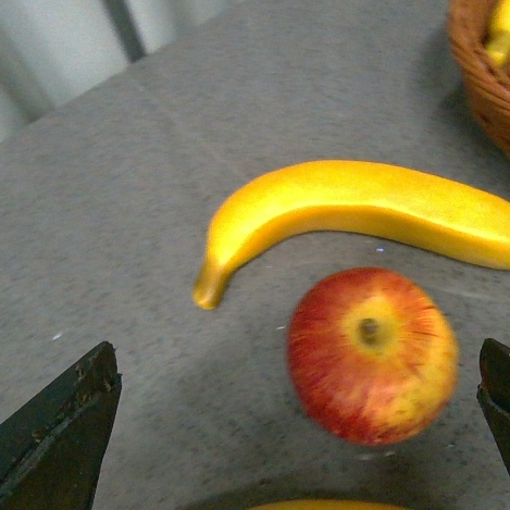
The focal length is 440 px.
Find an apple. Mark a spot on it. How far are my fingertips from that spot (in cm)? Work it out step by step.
Where the fingertips would meet: at (287, 346), depth ≈ 10.2 cm
Apple: at (373, 352), depth ≈ 16.2 cm
Ahead = object depth − fingertip depth = 16.2 − 10.2 = 6.0 cm
Right of the fingertips ≈ 3.7 cm
Down from the fingertips ≈ 1.5 cm
Total distance = √(ahead² + right² + down²) = √(6.0² + 3.7² + 1.5²) = 7.2 cm
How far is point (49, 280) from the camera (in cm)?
28.1
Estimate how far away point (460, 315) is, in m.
0.229
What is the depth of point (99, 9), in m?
0.356
